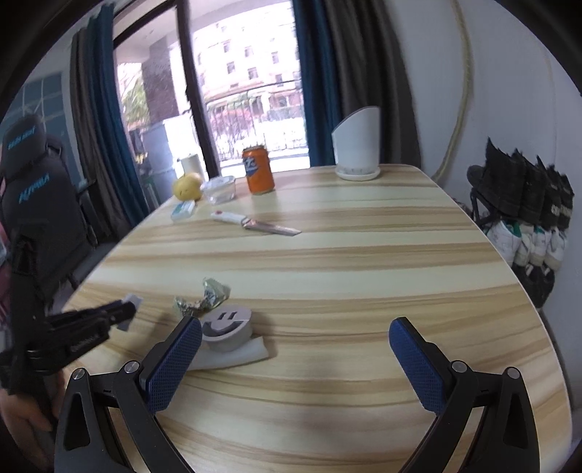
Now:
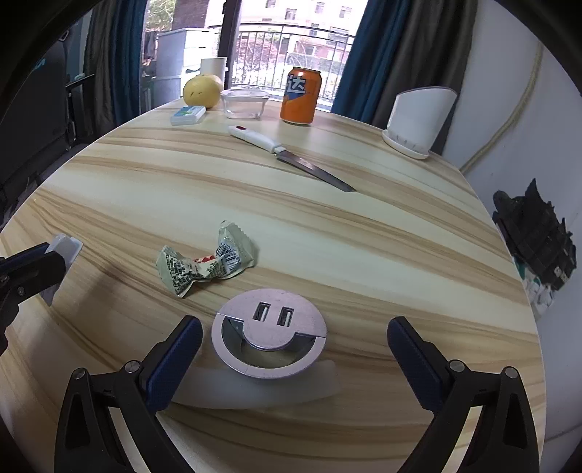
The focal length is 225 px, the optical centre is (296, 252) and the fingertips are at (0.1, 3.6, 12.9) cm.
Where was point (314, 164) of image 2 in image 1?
[274, 223]
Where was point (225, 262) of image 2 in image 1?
[209, 299]
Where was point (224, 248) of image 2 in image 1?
[207, 292]
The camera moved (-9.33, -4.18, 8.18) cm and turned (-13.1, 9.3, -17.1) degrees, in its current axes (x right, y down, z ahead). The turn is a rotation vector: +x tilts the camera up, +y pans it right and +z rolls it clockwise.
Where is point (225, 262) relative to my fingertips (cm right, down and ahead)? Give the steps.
In image 1: (209, 299)
Lens distortion: too large to triangulate
Depth by eye ~ 13.9 cm
Right of the camera ~ -4.6 cm
Down from the camera ~ 0.6 cm
From the fingertips = (right, down, depth) - fingertips = (-4.6, 0.6, 13.9) - (0.1, 3.6, 12.9) = (-4.7, -3.0, 1.0) cm
Would the fingertips close on that exact spot? no
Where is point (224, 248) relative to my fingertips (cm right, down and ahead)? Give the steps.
In image 1: (207, 292)
Lens distortion: too large to triangulate
Depth by eye ~ 13.9 cm
Right of the camera ~ -4.6 cm
Down from the camera ~ -0.3 cm
From the fingertips = (right, down, depth) - fingertips = (-4.6, -0.3, 13.9) - (0.1, 3.6, 12.9) = (-4.7, -3.9, 1.0) cm
Would the fingertips close on that exact spot? no
